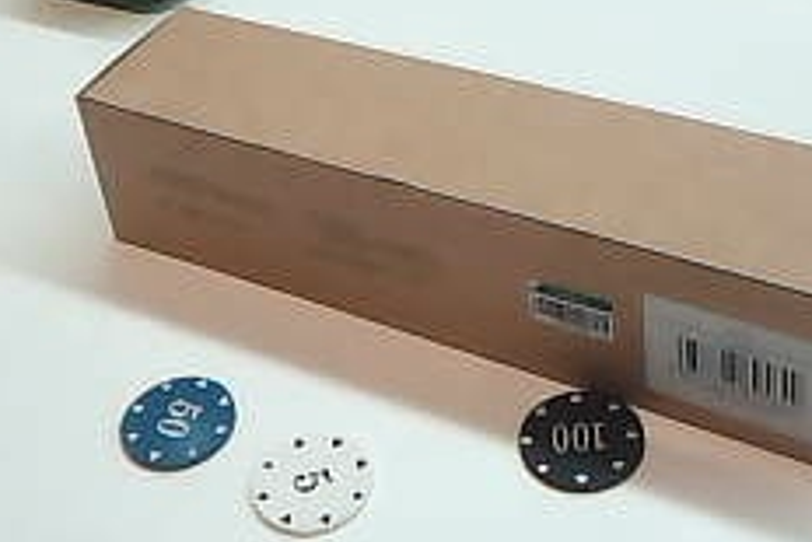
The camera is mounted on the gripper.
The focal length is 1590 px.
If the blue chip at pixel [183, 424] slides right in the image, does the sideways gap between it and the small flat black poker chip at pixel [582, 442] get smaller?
yes
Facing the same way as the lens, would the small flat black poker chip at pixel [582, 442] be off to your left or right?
right
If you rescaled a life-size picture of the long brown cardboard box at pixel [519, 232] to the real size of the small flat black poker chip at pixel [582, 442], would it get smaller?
yes
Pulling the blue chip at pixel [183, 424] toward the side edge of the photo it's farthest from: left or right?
right
